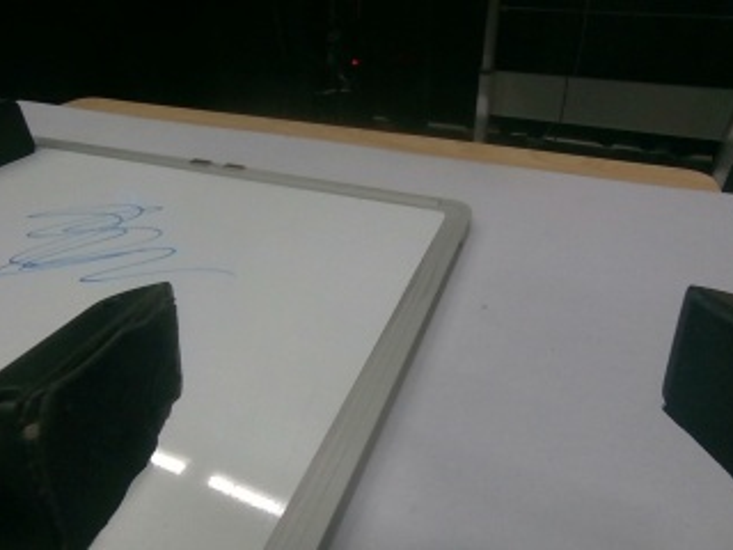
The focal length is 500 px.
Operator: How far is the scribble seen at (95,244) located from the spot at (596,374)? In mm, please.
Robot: Around 310 millimeters
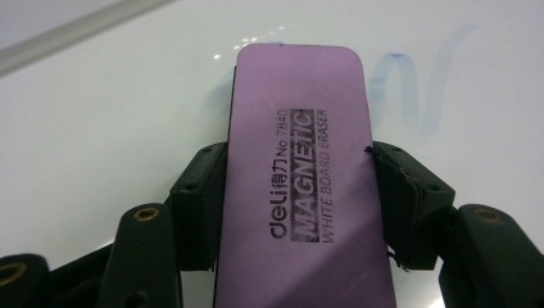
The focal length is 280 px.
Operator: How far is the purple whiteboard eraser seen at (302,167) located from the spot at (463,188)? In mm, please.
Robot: Around 83 millimeters
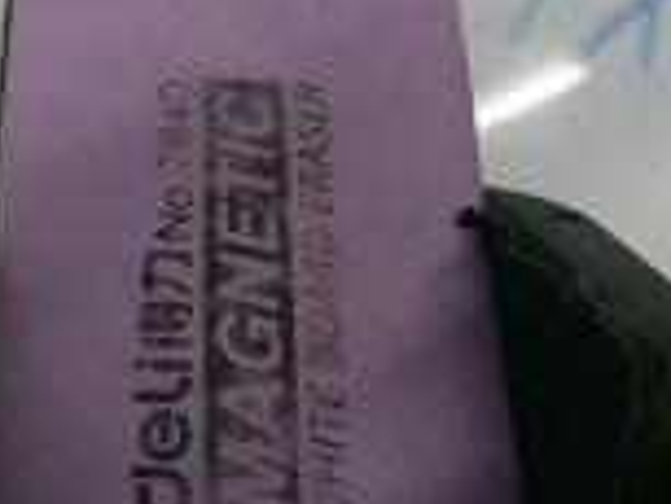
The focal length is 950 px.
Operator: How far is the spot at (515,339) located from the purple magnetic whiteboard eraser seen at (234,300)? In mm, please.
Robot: Around 24 millimeters
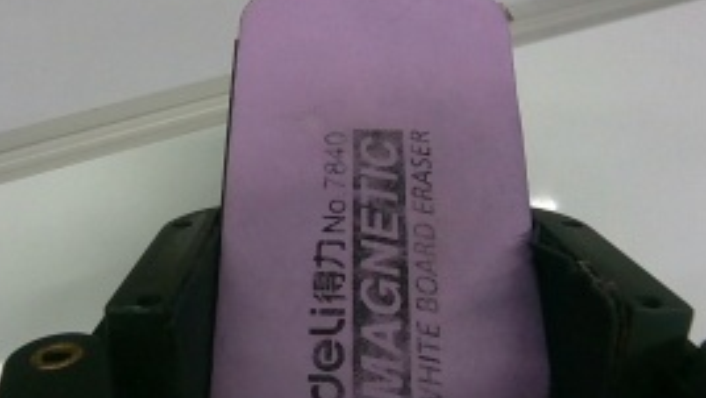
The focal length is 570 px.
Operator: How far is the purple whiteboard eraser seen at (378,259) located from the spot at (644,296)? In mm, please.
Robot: Around 33 millimeters
